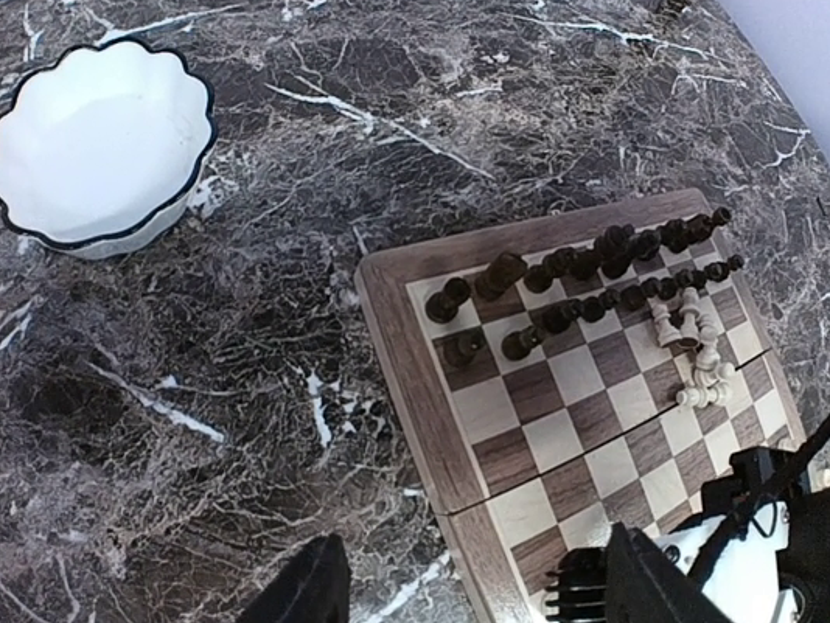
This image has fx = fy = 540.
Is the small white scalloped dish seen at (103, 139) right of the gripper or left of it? left
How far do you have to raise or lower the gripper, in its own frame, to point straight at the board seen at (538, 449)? 4.3 inches down
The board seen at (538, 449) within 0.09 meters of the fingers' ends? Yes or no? no
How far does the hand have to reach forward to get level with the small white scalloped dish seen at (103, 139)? about 8.5 inches
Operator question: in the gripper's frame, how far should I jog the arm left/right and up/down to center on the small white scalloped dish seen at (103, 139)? 8.9 inches to the left, 2.2 inches up
